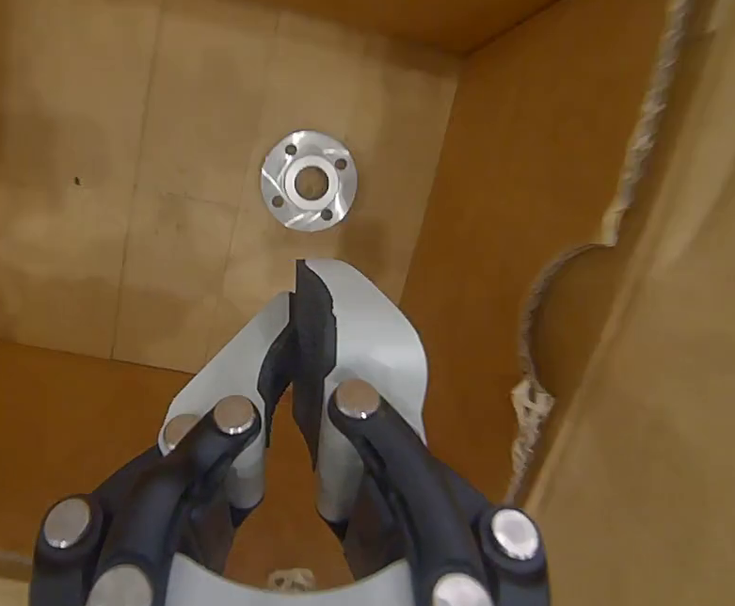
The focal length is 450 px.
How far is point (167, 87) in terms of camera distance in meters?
0.244

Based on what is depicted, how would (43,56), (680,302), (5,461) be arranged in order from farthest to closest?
(43,56) → (5,461) → (680,302)

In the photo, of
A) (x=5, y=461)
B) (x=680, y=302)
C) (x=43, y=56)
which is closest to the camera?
(x=680, y=302)

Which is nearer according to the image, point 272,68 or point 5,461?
point 5,461

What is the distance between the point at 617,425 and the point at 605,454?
1.1cm

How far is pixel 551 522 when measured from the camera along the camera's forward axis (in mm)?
161

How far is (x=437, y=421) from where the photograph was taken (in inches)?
9.28

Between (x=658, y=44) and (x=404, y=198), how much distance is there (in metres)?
0.169

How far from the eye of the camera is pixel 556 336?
0.546ft

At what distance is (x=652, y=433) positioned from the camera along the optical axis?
143mm

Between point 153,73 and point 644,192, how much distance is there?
249 mm

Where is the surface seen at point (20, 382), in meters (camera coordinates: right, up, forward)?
(-0.193, -0.045, 0.223)

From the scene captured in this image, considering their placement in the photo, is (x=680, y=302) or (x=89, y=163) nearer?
(x=680, y=302)

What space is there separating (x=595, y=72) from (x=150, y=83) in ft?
0.738

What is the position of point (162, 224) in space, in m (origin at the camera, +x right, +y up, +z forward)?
(-0.127, 0.048, 0.261)

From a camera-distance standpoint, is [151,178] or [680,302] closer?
[680,302]

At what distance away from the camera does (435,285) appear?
264mm

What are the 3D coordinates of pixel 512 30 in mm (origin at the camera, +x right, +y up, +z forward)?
(68, 130, 218)

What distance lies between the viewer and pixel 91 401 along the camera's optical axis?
0.231 m

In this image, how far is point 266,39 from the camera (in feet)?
0.822

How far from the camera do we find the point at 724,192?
13.1cm

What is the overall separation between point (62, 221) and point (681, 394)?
304 mm

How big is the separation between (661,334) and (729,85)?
0.070 m
